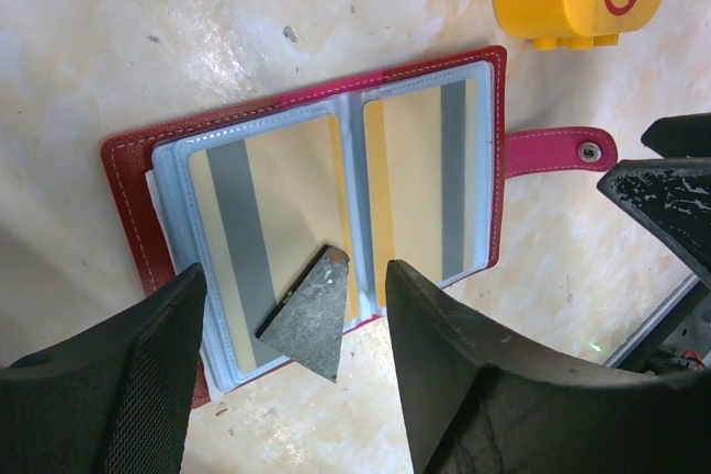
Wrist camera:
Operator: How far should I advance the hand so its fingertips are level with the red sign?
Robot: 9.4 cm
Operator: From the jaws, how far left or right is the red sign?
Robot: right 12.3 cm
